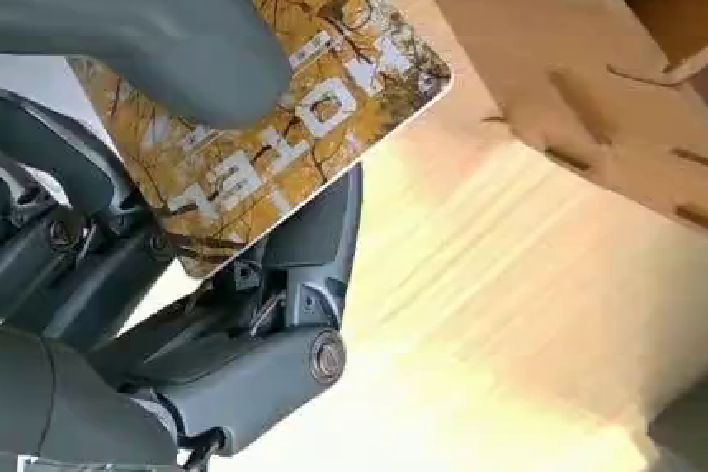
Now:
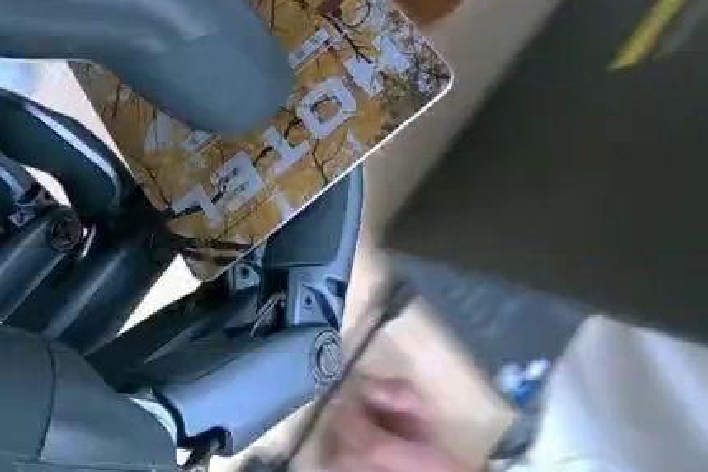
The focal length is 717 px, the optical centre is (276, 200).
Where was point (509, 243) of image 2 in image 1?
out of view
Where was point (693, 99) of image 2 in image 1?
out of view
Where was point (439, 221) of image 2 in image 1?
out of view
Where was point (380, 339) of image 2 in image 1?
out of view
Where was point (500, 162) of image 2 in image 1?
out of view
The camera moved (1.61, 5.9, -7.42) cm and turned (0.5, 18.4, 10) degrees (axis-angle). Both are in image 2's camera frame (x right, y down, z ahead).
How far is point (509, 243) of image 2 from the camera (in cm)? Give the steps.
Match in image 1: out of view, so can't triangulate
Depth by eye ≈ 36.0 cm
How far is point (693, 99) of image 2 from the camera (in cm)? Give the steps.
Match in image 1: out of view, so can't triangulate
Depth by eye ≈ 33.3 cm
